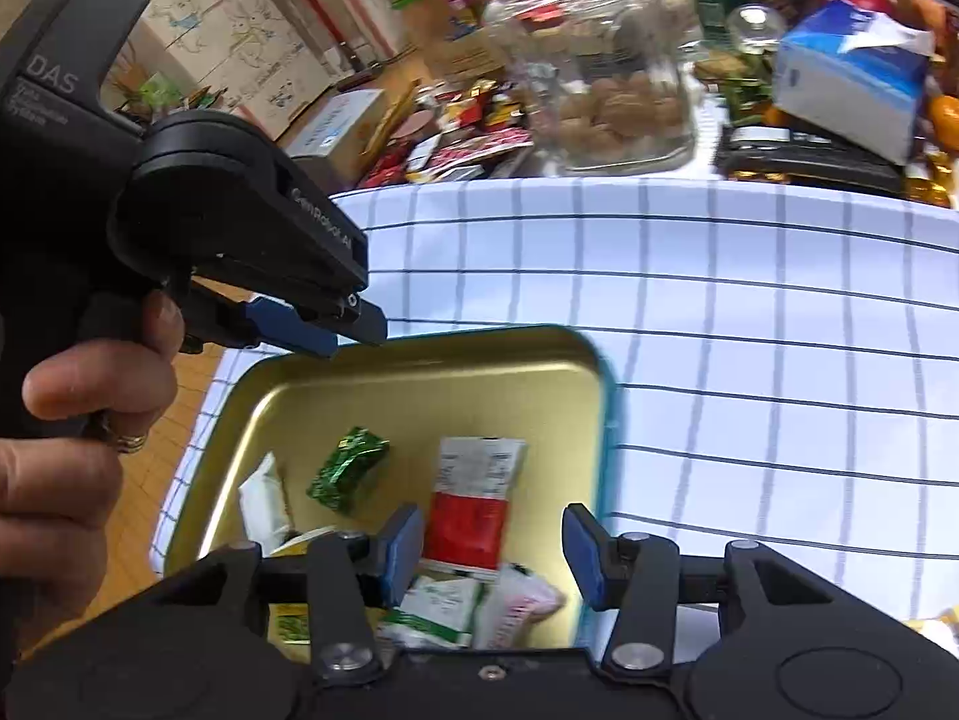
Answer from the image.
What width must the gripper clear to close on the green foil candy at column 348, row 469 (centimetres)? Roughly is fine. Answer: Probably around 3 centimetres.
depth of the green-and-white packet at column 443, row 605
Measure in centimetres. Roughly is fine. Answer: It's about 22 centimetres away.
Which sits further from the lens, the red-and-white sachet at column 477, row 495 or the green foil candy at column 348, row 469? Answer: The green foil candy, by depth.
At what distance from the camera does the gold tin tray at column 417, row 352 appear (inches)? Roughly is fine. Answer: About 12 inches from the camera.
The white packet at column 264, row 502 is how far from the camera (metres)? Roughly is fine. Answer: Its depth is about 0.31 metres.
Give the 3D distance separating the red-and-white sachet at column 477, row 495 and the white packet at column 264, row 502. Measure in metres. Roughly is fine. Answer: Roughly 0.16 metres in a straight line.
